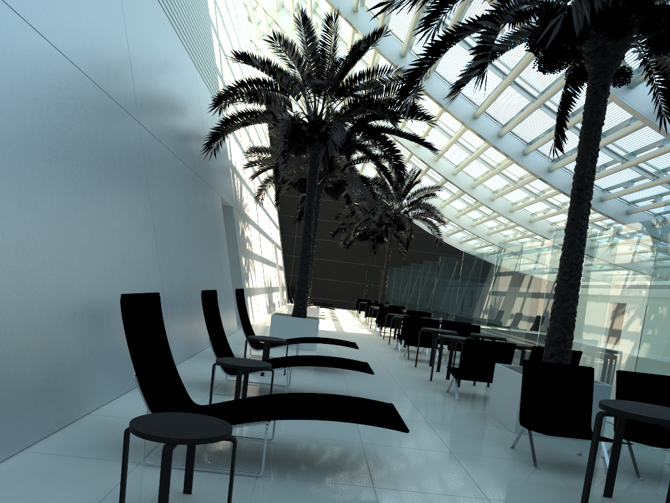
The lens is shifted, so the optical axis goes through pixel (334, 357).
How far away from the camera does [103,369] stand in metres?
5.49

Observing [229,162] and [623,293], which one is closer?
[623,293]

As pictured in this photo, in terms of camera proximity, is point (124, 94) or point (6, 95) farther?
point (124, 94)

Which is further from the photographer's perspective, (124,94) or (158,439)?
(124,94)

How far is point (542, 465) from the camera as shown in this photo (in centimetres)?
511

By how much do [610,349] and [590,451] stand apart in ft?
14.2

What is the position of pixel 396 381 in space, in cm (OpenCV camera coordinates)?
(97, 37, 901)

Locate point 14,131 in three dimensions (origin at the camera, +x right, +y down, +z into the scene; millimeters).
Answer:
(-2406, -1695, 4286)

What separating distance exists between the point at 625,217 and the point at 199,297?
14440 millimetres

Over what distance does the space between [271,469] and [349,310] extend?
31.3 meters

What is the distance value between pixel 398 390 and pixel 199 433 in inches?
213

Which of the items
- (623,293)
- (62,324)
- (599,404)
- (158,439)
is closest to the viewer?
(158,439)

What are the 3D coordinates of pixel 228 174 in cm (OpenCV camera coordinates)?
(-289, -495, 1542)

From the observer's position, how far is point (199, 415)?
11.2 ft

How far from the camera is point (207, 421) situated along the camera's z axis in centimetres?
329

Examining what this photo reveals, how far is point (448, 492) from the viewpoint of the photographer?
409 cm

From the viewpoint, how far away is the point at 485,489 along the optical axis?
14.0 feet

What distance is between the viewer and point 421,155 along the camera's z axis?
23.5 meters

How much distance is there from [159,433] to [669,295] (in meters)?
5.61

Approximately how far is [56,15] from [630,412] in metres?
5.93

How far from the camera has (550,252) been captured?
33.5 feet

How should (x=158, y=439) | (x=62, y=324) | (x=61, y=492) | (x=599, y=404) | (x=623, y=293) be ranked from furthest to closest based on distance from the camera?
(x=623, y=293)
(x=62, y=324)
(x=599, y=404)
(x=61, y=492)
(x=158, y=439)

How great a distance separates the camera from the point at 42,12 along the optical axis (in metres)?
4.99
